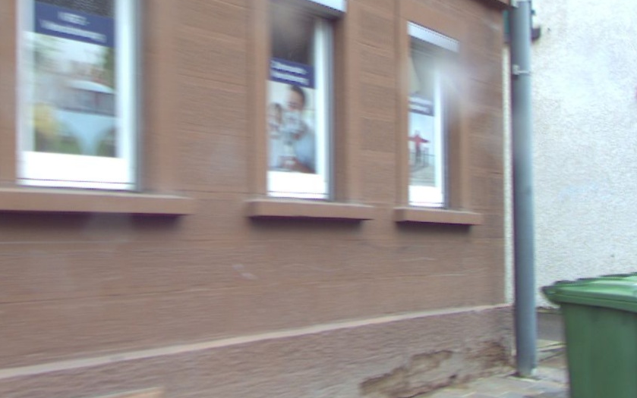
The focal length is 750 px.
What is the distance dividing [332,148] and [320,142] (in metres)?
0.10

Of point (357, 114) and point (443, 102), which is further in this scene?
point (443, 102)

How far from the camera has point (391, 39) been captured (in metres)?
6.21

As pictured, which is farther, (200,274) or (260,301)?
(260,301)

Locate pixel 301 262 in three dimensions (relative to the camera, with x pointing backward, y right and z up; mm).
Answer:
(-5194, -120, -415)

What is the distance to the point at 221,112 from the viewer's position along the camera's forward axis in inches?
182

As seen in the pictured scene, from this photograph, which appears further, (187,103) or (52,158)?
(187,103)

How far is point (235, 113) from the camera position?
471 cm

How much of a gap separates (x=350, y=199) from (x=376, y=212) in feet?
1.13

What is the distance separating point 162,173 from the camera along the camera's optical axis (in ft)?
13.6

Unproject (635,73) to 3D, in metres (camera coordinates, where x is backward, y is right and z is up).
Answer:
(-11.71, 4.24, 1.67)

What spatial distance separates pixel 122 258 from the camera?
3943 mm

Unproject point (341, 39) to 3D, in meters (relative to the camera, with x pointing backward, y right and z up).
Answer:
(-5.77, 0.15, 1.13)

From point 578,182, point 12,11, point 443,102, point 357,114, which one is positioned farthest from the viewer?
point 578,182

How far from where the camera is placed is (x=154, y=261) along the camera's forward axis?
162 inches

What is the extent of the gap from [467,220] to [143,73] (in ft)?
12.2

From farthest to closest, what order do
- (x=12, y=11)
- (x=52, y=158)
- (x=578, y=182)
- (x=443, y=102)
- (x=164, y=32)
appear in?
(x=578, y=182) → (x=443, y=102) → (x=164, y=32) → (x=52, y=158) → (x=12, y=11)

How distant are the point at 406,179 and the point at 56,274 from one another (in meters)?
3.39

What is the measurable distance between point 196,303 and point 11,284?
128 cm

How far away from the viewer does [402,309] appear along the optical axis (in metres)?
6.19

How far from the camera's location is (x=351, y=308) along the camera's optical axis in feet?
18.8

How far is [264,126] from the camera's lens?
16.1 feet

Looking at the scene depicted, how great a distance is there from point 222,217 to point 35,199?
1.39 m
